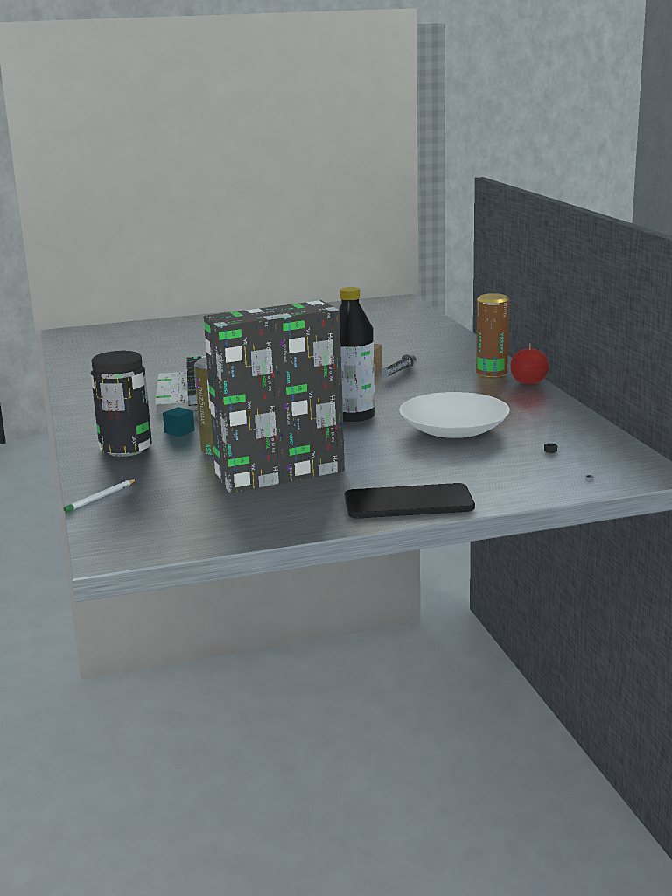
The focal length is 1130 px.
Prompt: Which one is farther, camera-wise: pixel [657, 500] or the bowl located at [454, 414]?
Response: The bowl located at [454, 414]

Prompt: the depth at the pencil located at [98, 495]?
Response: 1.46 m

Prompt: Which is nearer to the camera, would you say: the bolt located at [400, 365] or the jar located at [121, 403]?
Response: The jar

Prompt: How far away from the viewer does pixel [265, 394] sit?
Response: 1.44 m

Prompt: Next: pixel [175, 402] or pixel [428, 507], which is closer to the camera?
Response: Pixel [428, 507]

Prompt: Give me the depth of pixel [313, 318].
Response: 1.43 m

